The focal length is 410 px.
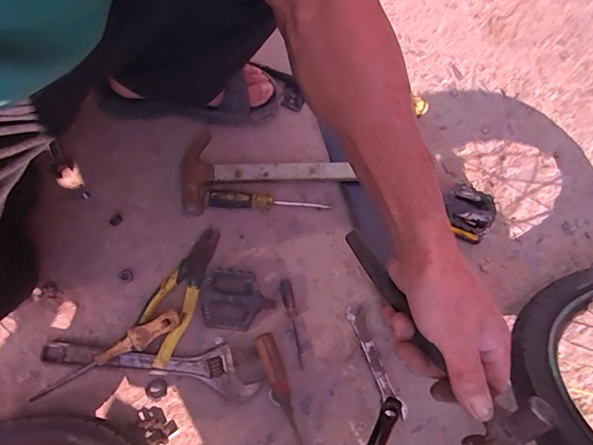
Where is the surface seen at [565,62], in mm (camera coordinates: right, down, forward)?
(497, -297, 801)

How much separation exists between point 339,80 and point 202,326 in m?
0.383

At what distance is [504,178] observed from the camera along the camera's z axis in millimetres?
713

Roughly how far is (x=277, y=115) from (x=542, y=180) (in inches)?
17.95

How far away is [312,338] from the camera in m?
0.582

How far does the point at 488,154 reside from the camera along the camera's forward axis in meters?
0.725

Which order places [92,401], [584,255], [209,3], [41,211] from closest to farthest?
[209,3], [92,401], [41,211], [584,255]

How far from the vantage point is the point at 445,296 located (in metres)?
0.306

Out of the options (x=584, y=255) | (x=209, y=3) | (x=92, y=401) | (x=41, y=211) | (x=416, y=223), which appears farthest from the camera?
(x=584, y=255)

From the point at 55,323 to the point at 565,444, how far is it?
0.612 meters

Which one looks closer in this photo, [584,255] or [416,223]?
[416,223]

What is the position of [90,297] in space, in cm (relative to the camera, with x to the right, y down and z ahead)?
(-28.7, 10.5, 54.3)

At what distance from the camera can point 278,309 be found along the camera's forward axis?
0.581 m

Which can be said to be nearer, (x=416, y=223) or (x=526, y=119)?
(x=416, y=223)

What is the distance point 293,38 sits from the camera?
0.359 meters

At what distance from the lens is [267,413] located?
21.30 inches

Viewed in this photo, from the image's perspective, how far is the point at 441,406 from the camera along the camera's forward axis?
21.38 inches

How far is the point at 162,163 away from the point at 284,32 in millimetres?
321

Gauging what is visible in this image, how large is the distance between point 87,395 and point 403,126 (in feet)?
1.633

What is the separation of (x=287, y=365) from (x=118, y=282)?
0.265 m

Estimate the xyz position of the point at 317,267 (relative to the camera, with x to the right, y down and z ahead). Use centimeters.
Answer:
(3.0, 6.7, 61.3)

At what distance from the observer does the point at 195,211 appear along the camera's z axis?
585 millimetres
